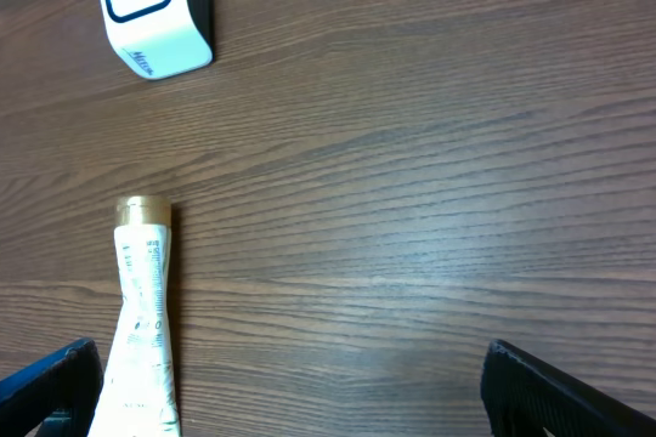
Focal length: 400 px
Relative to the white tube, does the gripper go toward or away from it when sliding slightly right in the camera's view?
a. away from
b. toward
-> a
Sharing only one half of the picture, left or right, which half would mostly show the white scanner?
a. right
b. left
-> b
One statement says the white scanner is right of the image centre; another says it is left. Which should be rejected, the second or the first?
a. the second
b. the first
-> b
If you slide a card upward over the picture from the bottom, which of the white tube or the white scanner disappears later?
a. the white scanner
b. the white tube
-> a
